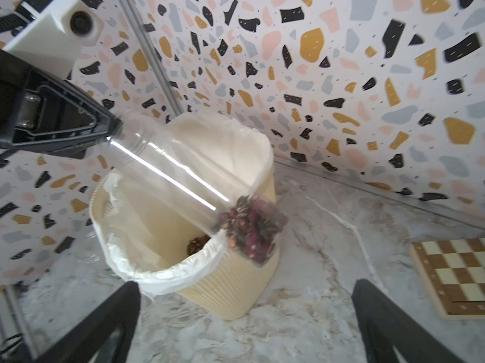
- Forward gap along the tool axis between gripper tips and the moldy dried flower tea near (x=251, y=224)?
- ~3.0 inches.
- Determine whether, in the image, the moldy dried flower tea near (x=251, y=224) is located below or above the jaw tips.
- Above.
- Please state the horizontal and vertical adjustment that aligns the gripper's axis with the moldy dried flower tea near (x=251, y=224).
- Right by 0.1 inches / down by 1.2 inches.
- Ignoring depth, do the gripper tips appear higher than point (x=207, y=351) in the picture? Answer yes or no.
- Yes.
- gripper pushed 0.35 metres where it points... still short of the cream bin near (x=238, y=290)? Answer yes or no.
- No.
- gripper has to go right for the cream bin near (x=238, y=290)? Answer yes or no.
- No.
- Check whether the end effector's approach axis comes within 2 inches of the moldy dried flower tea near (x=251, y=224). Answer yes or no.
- Yes.
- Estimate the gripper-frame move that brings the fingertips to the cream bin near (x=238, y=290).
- Left by 0.7 inches / down by 9.7 inches / forward by 7.0 inches.
